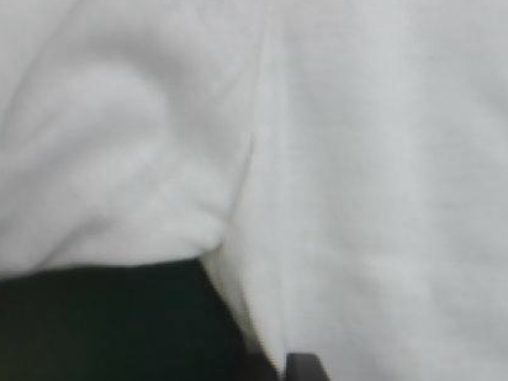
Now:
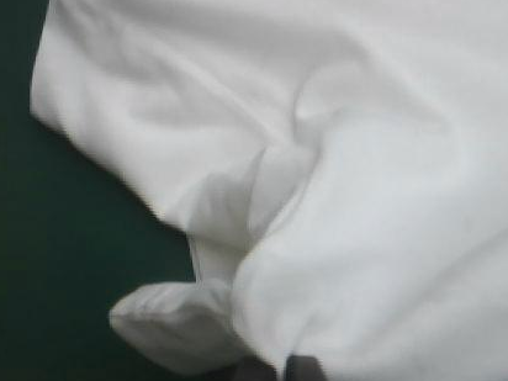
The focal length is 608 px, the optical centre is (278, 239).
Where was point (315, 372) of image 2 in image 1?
on the gripper
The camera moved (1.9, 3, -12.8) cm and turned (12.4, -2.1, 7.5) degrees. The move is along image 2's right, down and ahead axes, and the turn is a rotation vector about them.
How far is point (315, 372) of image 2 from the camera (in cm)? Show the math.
In image 1: it moves with the camera, so can't triangulate
Estimated depth ≈ 10.7 cm
